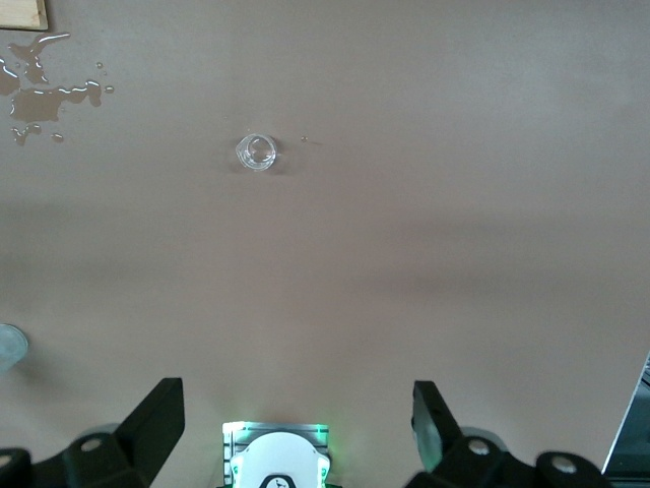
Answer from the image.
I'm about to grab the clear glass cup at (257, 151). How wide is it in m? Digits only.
0.052

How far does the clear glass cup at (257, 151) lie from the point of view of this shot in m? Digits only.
0.575

